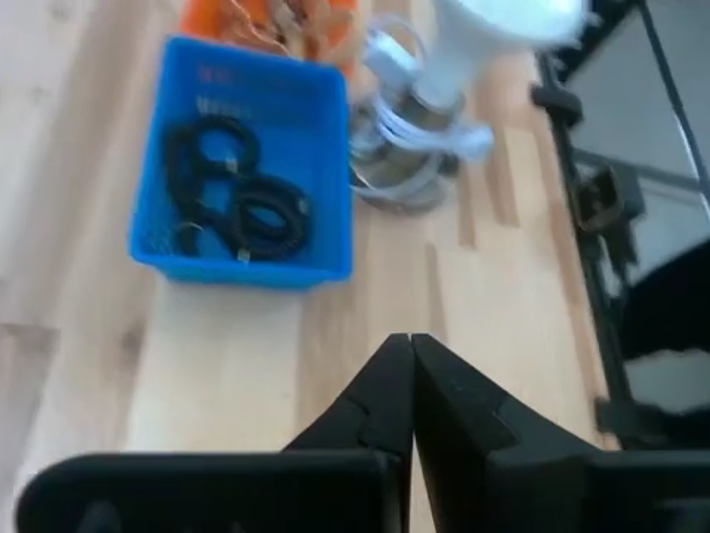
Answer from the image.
The range from the camera to the tabletop at <28, 222> is 11.2 in.
From the lens, the point at <232, 394> is about 10.9 in away.
The blue basket at <250, 267> appears at a camera distance of 9.8 in.
